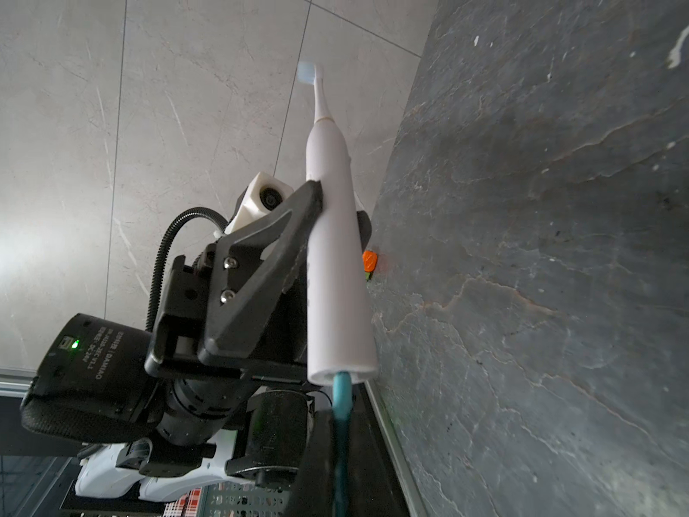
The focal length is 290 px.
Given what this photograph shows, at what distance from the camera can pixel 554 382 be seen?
0.532 ft

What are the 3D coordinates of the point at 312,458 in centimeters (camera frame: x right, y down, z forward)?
(-0.8, 4.5, 6.9)

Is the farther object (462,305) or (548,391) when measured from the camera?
(462,305)

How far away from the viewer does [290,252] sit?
0.408 feet

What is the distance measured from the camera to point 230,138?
1.629 ft

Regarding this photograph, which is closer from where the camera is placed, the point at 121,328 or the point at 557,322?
the point at 557,322

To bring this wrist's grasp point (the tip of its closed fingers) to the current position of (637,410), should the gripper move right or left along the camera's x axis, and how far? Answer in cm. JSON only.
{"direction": "right", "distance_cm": 12.9}

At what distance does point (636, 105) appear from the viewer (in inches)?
5.98

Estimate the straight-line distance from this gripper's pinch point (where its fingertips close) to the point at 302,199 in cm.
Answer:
8.3

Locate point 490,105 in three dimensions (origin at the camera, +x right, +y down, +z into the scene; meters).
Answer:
(0.132, -0.129, 0.263)

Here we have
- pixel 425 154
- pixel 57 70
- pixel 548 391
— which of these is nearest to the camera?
pixel 548 391

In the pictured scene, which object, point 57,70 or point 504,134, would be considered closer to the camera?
point 504,134

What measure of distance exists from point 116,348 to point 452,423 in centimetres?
24.3

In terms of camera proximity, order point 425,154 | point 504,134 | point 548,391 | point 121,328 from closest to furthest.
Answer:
point 548,391 < point 121,328 < point 504,134 < point 425,154

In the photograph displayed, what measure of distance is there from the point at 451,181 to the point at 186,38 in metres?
0.45

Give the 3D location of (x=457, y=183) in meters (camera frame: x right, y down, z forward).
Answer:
(0.111, -0.070, 0.287)

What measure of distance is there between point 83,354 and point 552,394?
0.27 meters

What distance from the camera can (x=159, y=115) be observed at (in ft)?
1.53

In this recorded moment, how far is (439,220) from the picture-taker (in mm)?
302

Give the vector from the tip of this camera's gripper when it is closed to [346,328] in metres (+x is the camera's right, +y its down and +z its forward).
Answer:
(0.000, -0.029, 0.003)

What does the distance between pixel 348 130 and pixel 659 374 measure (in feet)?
1.65

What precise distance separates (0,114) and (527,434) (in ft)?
2.41

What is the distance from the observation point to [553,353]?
166 millimetres

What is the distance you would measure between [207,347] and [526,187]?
0.22 m

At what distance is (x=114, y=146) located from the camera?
468mm

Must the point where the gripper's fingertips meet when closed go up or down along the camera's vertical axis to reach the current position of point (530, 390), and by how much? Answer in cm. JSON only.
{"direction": "down", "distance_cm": 2.3}

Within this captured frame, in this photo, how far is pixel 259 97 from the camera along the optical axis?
0.48m
